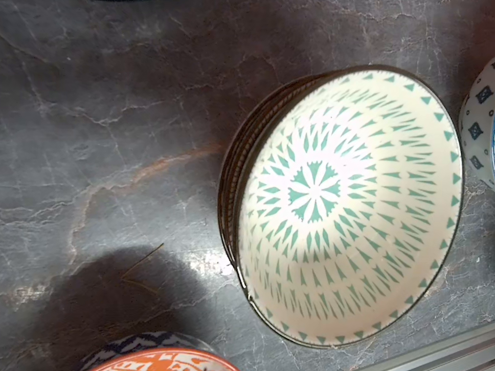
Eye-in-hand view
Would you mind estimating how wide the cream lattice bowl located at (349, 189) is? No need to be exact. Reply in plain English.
roughly 11 cm

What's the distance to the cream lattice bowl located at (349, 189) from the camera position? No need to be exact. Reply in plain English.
Looks like 20 cm.

